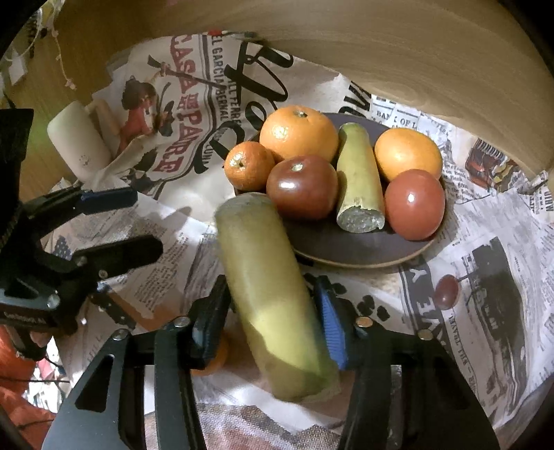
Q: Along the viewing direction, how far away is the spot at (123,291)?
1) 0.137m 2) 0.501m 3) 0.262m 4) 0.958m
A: 1)
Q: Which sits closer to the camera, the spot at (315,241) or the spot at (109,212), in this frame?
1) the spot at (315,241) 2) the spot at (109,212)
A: 1)
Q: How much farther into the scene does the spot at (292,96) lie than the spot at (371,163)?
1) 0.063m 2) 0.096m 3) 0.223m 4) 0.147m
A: 2)
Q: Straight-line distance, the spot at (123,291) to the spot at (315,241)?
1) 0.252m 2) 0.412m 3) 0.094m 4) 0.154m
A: 4)
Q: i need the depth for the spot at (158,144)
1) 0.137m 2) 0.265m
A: 2)
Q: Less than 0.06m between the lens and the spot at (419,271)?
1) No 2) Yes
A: 1)
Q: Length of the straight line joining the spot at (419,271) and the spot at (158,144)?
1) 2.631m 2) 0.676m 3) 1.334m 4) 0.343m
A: 4)
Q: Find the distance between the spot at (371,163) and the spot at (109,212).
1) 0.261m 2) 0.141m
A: 1)
